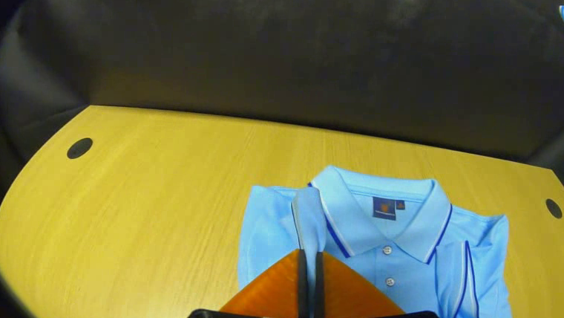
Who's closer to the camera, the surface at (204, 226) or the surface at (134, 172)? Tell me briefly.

Closer: the surface at (204, 226)

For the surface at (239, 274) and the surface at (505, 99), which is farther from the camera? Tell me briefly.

Farther: the surface at (505, 99)

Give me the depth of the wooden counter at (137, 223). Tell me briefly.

Estimated at 19.9 centimetres.

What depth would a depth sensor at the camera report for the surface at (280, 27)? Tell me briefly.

I'd say 22.3 centimetres.

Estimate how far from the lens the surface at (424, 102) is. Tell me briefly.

I'd estimate 26.5 centimetres.

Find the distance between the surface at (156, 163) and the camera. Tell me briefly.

26.5 centimetres, roughly.

